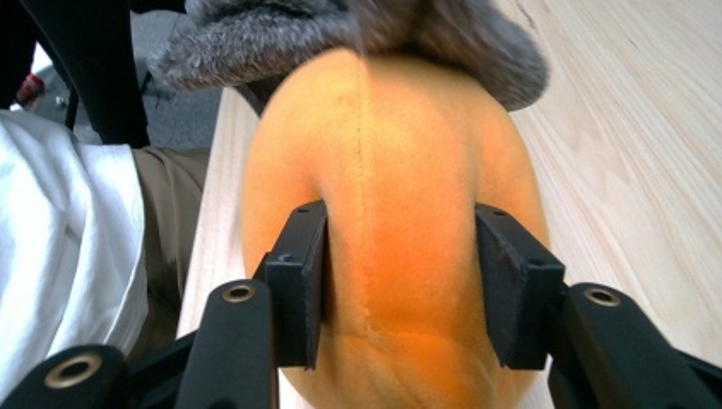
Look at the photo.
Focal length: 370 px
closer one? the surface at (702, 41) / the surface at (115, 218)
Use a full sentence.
Of the surface at (115, 218) and the surface at (702, 41), the one nearer the lens is the surface at (115, 218).
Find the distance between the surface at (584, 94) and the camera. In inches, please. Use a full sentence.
From where the picture was taken, the surface at (584, 94) is about 11.1 inches away.
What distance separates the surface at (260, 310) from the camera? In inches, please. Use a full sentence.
The range from the camera to the surface at (260, 310) is 2.4 inches.
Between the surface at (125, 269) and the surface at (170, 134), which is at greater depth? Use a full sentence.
Measured from the camera, the farther of the surface at (125, 269) and the surface at (170, 134) is the surface at (170, 134).
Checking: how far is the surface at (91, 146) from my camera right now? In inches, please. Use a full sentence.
The image puts the surface at (91, 146) at a depth of 12.8 inches.
